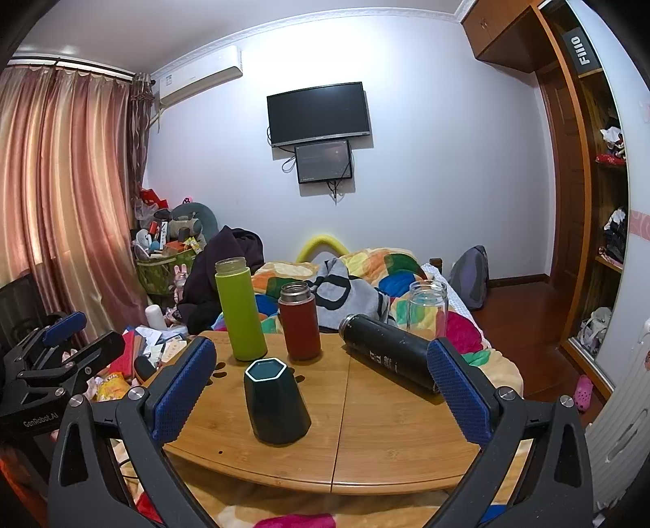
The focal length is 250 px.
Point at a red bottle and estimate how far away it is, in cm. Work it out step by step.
Pixel: (299, 318)
Endpoints: (281, 323), (317, 319)
Apparent size = √((317 − 281)² + (323 − 319)²) = 36 px
Real size ≈ 5.9 cm
Depth = focal length × real size ÷ apparent size = 250 × 5.9 ÷ 36 = 41.0 cm
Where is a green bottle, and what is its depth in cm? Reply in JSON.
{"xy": [238, 305], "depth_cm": 40.0}
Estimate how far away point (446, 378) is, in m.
0.089
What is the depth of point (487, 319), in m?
1.465
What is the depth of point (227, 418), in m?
0.281
